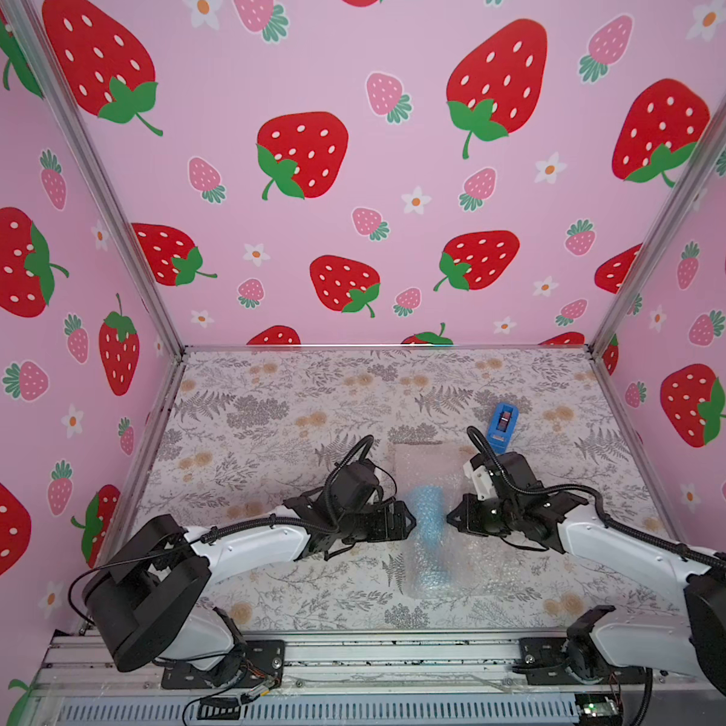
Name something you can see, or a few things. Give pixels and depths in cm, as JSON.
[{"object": "aluminium rail frame", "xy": [348, 662], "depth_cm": 77.0}]
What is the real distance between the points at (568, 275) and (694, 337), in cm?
31.3
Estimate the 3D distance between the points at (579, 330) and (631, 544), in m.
0.849
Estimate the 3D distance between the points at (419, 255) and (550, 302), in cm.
38.0
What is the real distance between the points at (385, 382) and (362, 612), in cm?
56.1
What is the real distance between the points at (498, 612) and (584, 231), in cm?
84.1
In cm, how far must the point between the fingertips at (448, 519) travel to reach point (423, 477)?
9.4
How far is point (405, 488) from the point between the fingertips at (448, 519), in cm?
10.2
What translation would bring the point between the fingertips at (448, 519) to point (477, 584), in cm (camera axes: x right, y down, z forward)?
5.1, 11.5, -3.1
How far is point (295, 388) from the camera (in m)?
1.151
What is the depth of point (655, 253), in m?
1.014
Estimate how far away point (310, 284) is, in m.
1.118
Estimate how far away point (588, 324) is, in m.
1.223
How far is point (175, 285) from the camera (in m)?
1.115
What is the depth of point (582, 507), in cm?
62.5
